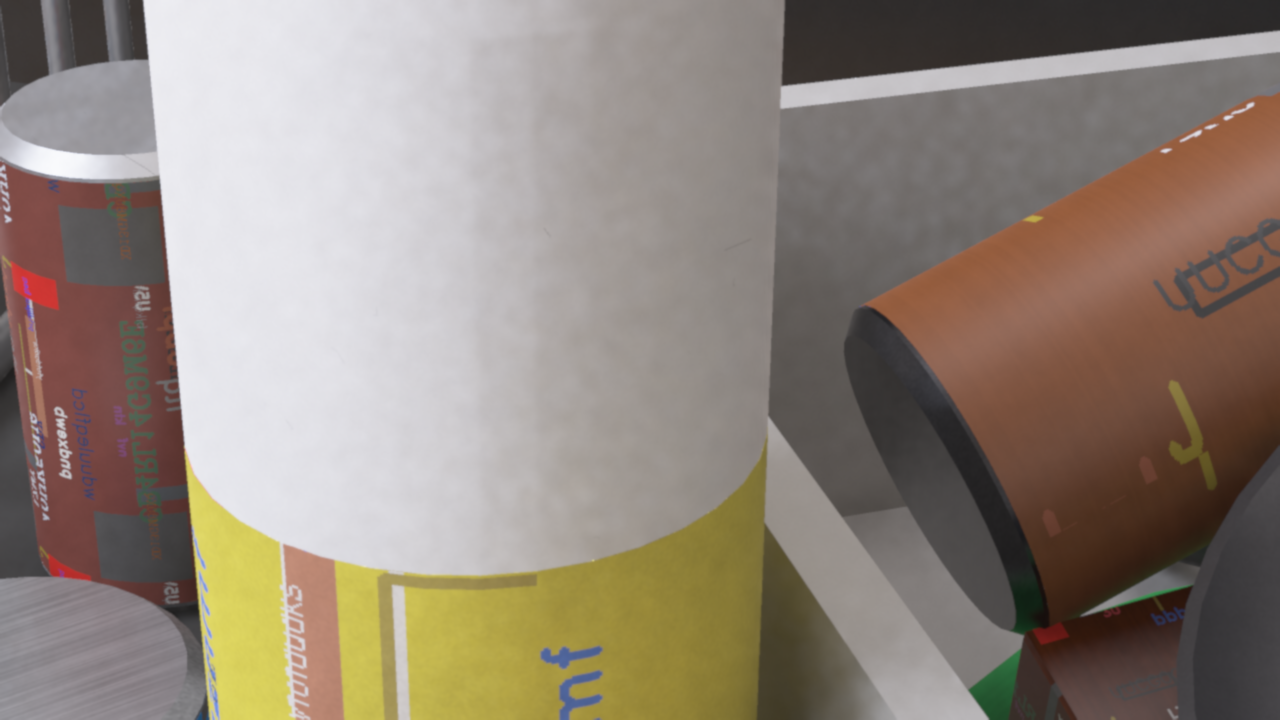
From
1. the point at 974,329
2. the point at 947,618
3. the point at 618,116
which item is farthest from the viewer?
the point at 947,618

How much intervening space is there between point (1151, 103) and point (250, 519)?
32.9 cm

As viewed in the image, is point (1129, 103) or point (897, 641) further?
point (1129, 103)

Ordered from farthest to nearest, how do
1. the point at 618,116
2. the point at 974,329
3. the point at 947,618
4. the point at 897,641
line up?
the point at 947,618 → the point at 974,329 → the point at 897,641 → the point at 618,116

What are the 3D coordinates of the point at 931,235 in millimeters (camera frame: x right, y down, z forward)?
(72, -31, 595)

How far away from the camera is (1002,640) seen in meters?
0.579

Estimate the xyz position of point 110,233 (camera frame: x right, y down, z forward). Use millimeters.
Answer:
(-118, -28, 538)

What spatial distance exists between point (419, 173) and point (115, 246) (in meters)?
0.257

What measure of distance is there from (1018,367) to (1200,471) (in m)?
0.040

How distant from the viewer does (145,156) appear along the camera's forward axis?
0.534 metres

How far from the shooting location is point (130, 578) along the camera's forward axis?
0.582 m

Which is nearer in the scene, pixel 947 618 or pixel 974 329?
pixel 974 329

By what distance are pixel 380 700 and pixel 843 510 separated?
0.988 ft

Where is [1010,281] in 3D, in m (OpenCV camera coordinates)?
(0.070, -0.015, 0.455)

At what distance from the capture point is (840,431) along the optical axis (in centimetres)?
61.4

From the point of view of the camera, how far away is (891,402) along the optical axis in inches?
18.47

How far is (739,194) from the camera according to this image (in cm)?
32.4

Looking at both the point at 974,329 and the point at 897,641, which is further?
the point at 974,329

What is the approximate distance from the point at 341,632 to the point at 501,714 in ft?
0.083

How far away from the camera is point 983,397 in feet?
1.450

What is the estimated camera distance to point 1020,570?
0.447m

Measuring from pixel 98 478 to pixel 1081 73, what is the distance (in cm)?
25.6

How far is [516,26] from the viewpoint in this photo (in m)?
0.291
